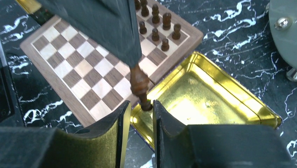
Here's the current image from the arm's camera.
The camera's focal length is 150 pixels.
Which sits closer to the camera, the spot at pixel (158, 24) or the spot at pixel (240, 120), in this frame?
The spot at pixel (240, 120).
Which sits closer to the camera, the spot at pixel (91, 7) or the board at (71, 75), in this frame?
The spot at pixel (91, 7).
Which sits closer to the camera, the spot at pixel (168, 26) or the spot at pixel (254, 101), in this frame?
The spot at pixel (254, 101).
